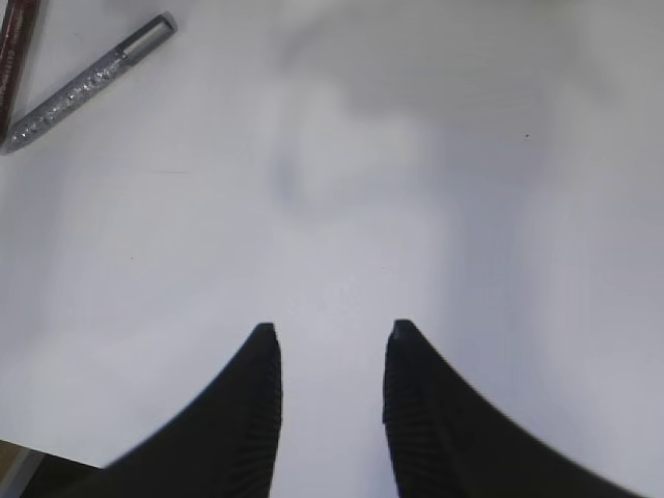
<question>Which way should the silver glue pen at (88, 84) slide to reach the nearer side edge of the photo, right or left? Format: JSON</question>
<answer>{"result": "left"}</answer>
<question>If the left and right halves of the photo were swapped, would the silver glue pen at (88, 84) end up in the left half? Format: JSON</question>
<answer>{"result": "no"}</answer>
